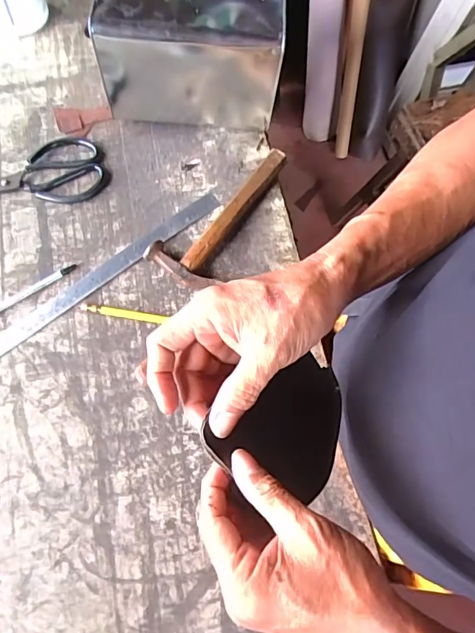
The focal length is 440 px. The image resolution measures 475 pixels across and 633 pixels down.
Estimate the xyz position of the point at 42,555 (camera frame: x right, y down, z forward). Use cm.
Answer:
(-21.2, 25.8, 48.0)

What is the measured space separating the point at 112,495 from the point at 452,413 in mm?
390

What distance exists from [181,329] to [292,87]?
5.499 feet

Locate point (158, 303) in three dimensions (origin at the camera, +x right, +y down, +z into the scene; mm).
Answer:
(-104, -19, 572)

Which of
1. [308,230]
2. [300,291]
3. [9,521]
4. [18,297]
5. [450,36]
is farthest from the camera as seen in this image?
[308,230]

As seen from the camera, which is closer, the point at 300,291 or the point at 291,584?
the point at 291,584

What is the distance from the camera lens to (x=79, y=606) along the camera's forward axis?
1.540 ft

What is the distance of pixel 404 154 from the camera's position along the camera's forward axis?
1.042 metres

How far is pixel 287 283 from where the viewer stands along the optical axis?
27.2cm

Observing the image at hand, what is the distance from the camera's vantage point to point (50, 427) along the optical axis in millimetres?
520

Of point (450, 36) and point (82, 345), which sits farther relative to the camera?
point (450, 36)

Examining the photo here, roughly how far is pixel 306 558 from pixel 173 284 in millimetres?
405

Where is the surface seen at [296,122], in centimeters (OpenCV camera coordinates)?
(23.2, -76.8, 172.5)

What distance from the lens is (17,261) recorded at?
584 mm

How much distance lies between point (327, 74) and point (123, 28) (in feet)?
4.103

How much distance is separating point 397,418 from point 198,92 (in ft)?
1.987

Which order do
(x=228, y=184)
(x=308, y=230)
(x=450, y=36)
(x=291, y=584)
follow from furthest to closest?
(x=308, y=230), (x=450, y=36), (x=228, y=184), (x=291, y=584)

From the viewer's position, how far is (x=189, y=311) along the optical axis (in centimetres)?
27.3

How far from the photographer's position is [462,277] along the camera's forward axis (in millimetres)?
265

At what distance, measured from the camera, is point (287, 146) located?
1711mm

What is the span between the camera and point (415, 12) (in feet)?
4.703

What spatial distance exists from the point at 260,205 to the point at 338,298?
1.230ft

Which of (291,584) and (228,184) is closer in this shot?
(291,584)
